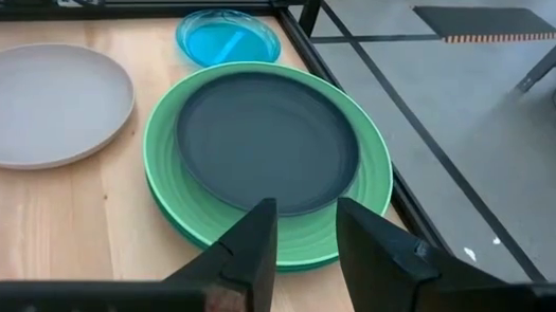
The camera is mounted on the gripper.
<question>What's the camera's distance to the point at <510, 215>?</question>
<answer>1.59 m</answer>
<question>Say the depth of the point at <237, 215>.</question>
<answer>0.30 m</answer>
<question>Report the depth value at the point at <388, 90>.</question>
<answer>1.97 m</answer>
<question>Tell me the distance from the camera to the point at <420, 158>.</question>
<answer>1.69 m</answer>
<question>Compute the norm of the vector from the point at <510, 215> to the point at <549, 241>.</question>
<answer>0.19 m</answer>
